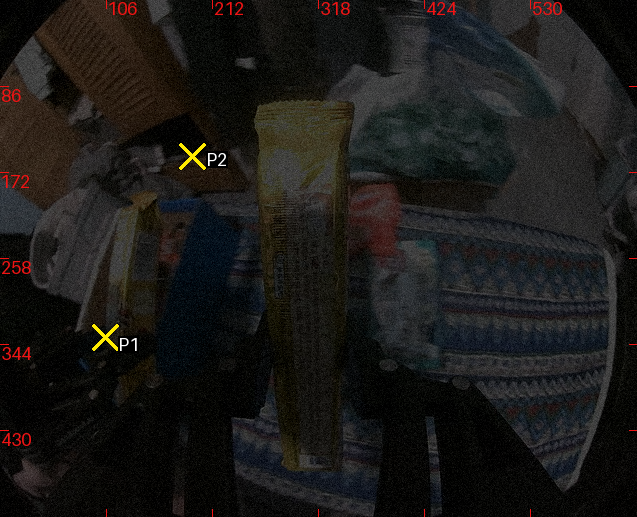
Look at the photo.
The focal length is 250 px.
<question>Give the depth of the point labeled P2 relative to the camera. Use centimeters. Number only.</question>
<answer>91.2</answer>
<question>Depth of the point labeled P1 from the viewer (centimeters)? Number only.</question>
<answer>13.6</answer>
